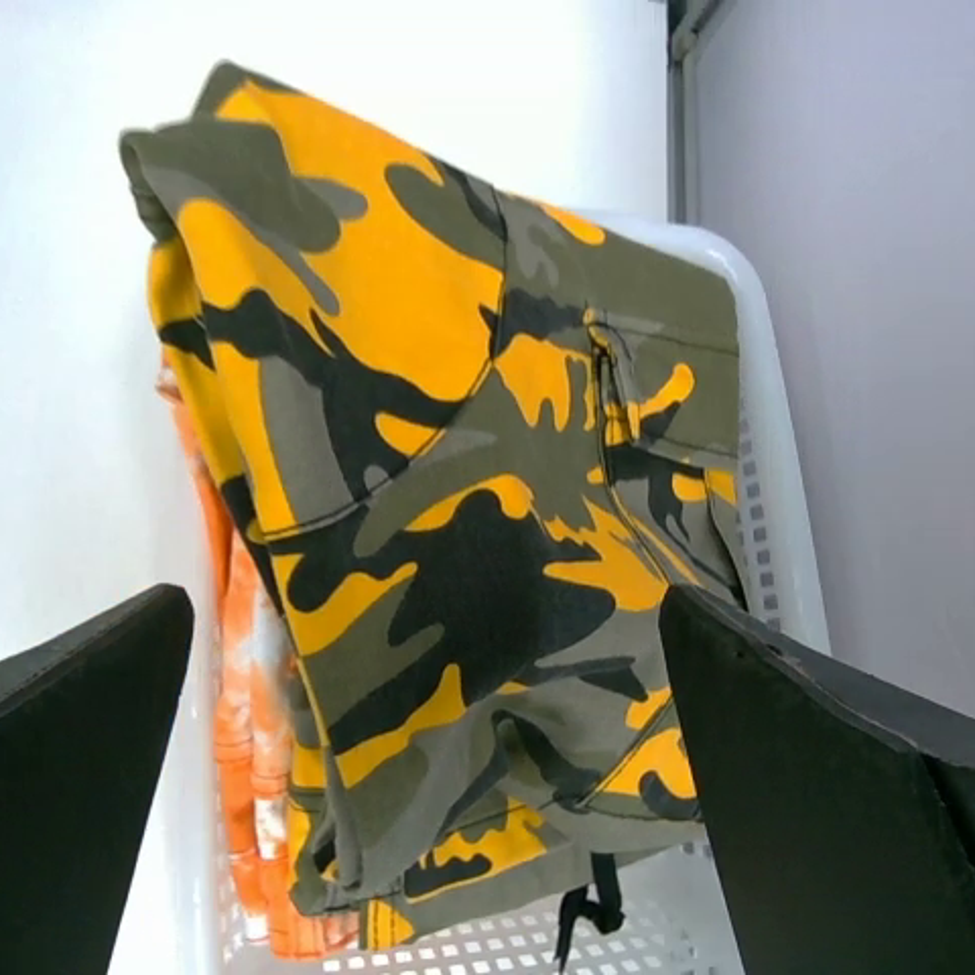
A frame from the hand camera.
If the gripper is at the image centre, which way, left or right, must it move in the image to get away from the white basket seen at column 677, row 933?

Left

Would a person facing the camera need to reach to their right to get the white basket seen at column 677, row 933?

No

